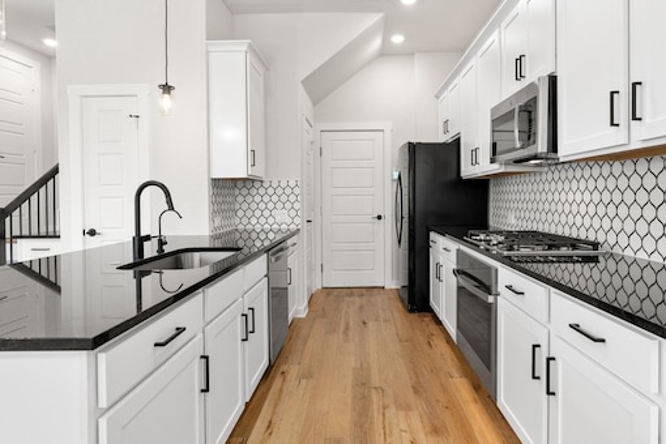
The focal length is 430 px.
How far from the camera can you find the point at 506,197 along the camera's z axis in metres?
3.75

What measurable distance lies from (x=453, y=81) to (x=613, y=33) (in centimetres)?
262

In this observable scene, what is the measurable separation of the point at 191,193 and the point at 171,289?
2.28 m

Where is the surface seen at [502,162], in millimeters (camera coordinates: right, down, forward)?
(1122, -395, 2763)

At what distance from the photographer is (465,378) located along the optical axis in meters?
2.90

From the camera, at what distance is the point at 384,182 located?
18.1 ft

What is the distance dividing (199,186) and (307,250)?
1.57 metres

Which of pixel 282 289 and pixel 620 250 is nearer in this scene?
pixel 620 250

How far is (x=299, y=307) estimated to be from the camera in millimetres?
4354

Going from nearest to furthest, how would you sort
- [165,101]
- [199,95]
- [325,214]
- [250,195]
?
[165,101]
[199,95]
[250,195]
[325,214]

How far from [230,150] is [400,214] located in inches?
79.7

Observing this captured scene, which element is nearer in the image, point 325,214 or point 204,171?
point 204,171

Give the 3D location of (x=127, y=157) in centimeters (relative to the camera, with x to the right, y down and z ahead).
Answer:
(-170, -54, 360)

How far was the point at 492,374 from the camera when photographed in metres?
2.30

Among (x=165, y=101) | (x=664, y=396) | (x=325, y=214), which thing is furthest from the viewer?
(x=325, y=214)

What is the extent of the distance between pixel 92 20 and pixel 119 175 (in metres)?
1.31

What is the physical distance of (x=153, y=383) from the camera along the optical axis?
130 centimetres

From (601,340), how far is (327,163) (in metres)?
4.49

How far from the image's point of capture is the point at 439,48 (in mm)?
5051

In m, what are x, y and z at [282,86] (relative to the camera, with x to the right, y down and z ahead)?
(-0.50, -1.36, 4.26)

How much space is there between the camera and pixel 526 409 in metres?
1.87

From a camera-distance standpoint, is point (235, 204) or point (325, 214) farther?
point (325, 214)

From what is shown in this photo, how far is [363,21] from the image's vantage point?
414 centimetres
